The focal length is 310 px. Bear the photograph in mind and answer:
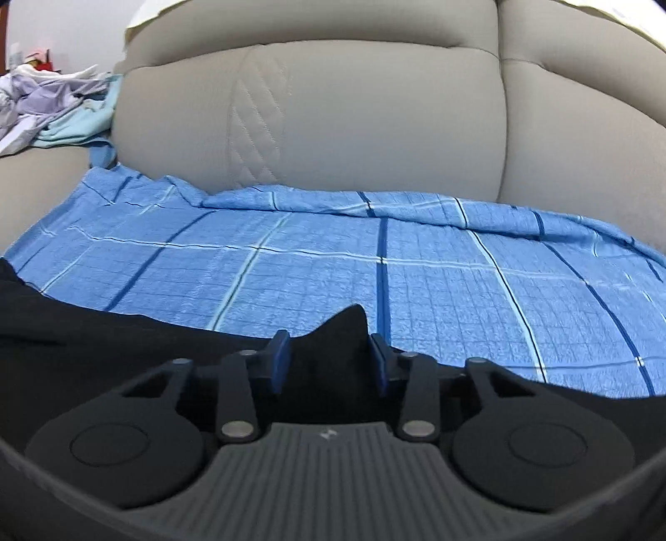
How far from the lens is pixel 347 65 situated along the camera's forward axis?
0.376 m

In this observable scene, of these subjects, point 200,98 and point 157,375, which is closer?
point 157,375

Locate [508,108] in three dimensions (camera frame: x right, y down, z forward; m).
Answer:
(0.265, -0.230, 0.375)

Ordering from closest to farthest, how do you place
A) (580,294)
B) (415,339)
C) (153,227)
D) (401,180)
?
(415,339)
(580,294)
(153,227)
(401,180)

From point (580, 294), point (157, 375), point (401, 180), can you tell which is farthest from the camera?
point (401, 180)

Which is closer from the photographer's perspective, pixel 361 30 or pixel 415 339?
pixel 415 339

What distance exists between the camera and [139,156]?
462 mm

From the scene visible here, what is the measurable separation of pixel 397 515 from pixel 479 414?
0.106ft

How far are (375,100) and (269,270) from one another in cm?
27.8

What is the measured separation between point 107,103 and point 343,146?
20.80 inches

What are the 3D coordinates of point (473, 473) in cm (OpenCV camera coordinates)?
(2.4, 3.6, 4.1)

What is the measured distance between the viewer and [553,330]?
0.200m

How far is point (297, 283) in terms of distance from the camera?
0.809 ft

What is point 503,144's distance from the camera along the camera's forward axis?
1.271 ft

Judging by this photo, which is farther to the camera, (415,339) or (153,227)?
(153,227)

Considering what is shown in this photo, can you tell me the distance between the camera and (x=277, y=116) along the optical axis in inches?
15.71

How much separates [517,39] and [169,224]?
0.589 m

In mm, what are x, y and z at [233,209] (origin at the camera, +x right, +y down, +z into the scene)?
(-131, -71, 402)

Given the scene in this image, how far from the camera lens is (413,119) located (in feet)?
1.259

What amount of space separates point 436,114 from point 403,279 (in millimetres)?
264

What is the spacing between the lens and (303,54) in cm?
38.3

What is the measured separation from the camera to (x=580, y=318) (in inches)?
8.28

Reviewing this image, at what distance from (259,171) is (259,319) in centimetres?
27.8
